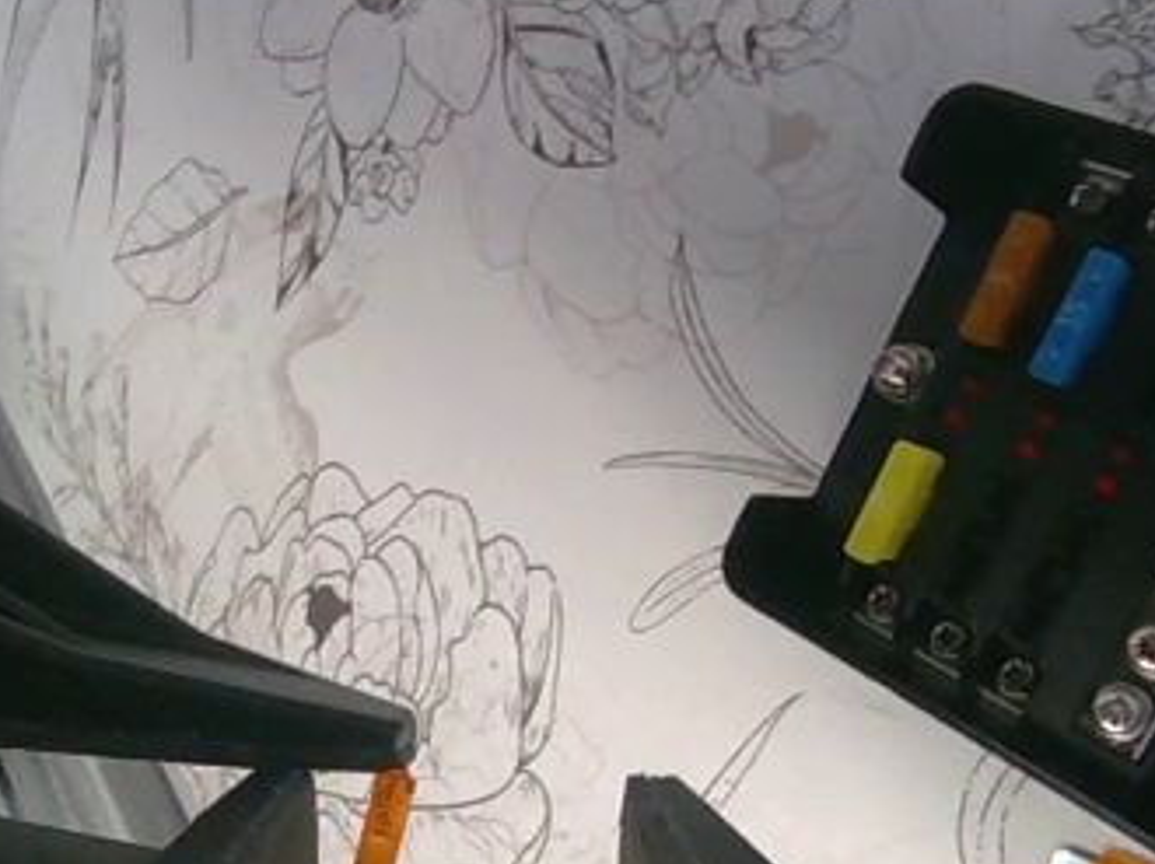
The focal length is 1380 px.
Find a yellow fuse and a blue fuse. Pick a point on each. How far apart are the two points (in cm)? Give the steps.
Yellow fuse: pixel (894, 501), depth ≈ 20.8 cm
Blue fuse: pixel (1079, 320), depth ≈ 19.0 cm
Gap in the image plane ≈ 3.1 cm
Depth gap = 20.8 − 19.0 = 1.8 cm
Total distance = √(gap in the image plane² + depth gap²) = √(3.1² + 1.8²) = 3.6 cm
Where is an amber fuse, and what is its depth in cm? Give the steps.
Pixel: (1006, 278)
Opposite edges: (978, 344), (1039, 214)
Size in the image = √((1039 − 978)² + (344 − 214)²) = 144 px
Real size ≈ 2.0 cm
Distance from the camera = focal length × real size / size in the image = 1380 × 2.0 / 144 = 19.2 cm
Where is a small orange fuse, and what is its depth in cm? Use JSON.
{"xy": [379, 848], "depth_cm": 15.5}
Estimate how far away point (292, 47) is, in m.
0.35
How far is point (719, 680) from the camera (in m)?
0.27
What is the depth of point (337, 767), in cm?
15.0
